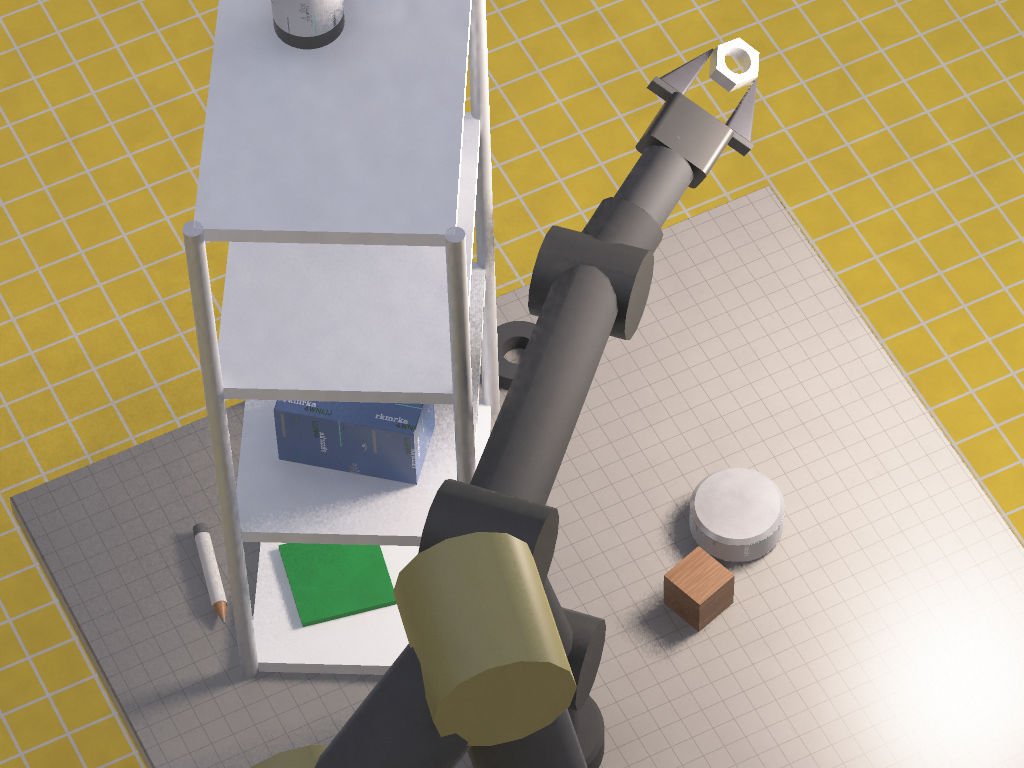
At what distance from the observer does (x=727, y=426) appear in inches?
148.63

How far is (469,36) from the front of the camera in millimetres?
3366

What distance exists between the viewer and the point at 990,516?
3710mm

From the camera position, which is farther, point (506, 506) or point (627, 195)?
point (627, 195)

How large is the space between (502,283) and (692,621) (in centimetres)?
125.3

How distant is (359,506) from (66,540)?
374 millimetres

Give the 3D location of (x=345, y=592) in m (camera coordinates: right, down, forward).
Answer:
(-0.148, 0.185, 3.649)

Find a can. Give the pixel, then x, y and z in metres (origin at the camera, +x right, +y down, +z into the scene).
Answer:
[736, 514], at (0.201, 0.117, 3.674)

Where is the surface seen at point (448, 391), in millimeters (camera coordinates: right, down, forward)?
(-51, 6, 3279)

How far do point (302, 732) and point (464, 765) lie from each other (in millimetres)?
146

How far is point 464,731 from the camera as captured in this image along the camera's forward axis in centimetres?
285.3

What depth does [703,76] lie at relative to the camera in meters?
5.020

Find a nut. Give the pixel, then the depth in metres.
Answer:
(727, 76), 3.575 metres

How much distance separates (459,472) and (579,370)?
0.431 ft

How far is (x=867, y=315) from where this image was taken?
4.798 m

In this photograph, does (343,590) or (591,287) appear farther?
(343,590)

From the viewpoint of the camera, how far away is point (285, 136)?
3173mm

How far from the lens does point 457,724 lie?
284.3 cm

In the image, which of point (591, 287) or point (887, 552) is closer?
point (591, 287)
